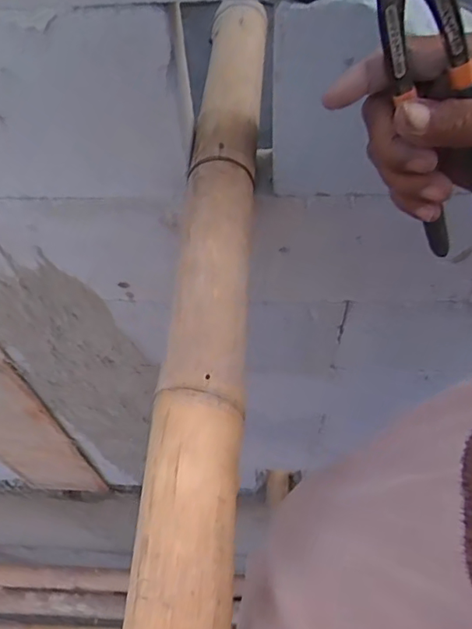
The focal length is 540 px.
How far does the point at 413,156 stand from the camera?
327 millimetres

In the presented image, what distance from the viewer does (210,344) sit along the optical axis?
1.314 ft

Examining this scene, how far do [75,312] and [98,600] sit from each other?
99.9 centimetres

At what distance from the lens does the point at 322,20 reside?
1.364ft

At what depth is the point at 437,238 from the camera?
388mm

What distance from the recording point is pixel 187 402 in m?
0.374

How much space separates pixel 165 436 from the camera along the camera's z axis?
362mm

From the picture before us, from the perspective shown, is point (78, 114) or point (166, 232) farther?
point (166, 232)

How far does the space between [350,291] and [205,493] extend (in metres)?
0.439

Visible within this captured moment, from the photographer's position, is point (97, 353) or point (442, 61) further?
point (97, 353)

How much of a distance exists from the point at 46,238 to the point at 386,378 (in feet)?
2.007

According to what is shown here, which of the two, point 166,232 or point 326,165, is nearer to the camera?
point 326,165

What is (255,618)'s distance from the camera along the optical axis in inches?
13.73

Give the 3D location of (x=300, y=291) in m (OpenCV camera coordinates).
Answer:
(0.084, -0.030, 0.724)

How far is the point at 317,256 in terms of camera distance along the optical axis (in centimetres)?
66.0

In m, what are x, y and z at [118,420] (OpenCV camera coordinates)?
(-0.254, 0.229, 1.160)

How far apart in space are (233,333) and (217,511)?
13.3 centimetres

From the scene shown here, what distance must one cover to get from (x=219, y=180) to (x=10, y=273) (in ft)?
1.169

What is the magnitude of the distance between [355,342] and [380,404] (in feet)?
0.835

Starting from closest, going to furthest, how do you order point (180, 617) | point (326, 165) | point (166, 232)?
point (180, 617) < point (326, 165) < point (166, 232)

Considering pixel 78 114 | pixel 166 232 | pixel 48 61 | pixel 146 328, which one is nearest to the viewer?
pixel 48 61

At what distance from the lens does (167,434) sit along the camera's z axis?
0.363 m

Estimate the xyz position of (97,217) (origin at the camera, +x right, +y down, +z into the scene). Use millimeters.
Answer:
(-157, -109, 609)
